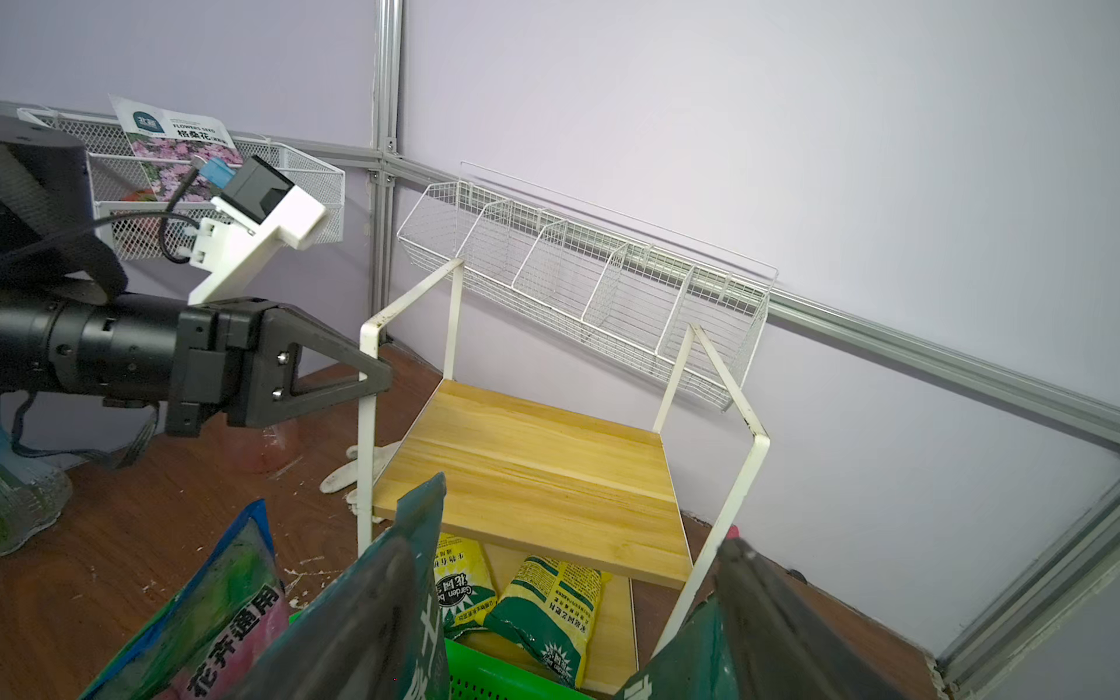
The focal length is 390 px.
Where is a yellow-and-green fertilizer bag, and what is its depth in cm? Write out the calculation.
Position in the image: (546, 611)
Edges: (496, 605), (593, 630)
Span in pixels = √((593 − 496)² + (630 − 605)²) = 100 px
Real span ≈ 11.1 cm
Depth = focal length × real span ÷ span in pixels = 390 × 11.1 ÷ 100 = 43.3 cm
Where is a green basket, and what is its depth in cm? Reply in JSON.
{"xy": [484, 674], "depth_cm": 33.3}
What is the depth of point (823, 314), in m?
0.52
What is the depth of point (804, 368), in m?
0.57
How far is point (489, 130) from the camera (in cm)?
68.5
